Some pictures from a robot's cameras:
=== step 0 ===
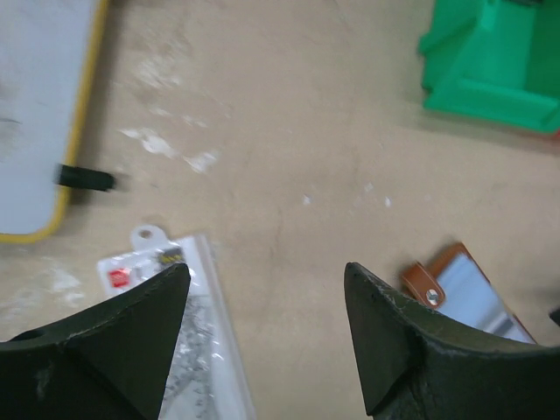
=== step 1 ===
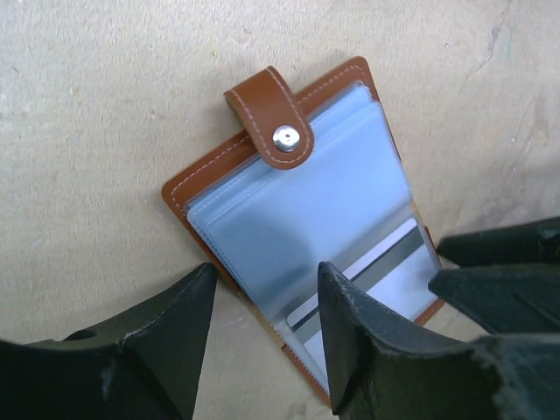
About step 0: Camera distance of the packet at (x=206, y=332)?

26.7 centimeters.

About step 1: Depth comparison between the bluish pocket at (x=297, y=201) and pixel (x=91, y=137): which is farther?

The bluish pocket at (x=297, y=201).

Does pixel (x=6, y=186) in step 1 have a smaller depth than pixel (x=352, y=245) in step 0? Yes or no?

Yes.

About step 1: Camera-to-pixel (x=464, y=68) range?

18.5 centimeters.

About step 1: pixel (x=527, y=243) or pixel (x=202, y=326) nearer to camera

Pixel (x=202, y=326).

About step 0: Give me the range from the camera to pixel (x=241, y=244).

27.1 centimeters.

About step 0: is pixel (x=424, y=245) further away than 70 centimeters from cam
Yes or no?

No.

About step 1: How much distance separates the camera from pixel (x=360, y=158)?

15.5 centimeters.

